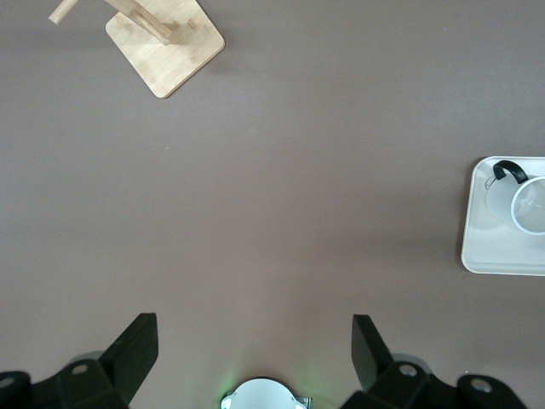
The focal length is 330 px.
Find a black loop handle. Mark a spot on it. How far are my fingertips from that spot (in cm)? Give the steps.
Where the fingertips would meet: pixel (254, 332), depth: about 16.4 cm
Black loop handle: pixel (507, 165), depth: about 54.1 cm
Ahead = object depth - fingertip depth = 54.1 - 16.4 = 37.7 cm
Right of the fingertips: about 39.5 cm
Down from the fingertips: about -13.2 cm
Total distance = sqrt(ahead^2 + right^2 + down^2) = sqrt(37.7^2 + 39.5^2 + (-13.2)^2) = 56.2 cm
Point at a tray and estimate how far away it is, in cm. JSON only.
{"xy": [496, 247], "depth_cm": 61.8}
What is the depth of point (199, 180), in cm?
64.0
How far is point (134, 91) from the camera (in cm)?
61.7
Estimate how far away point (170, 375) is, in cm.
73.4
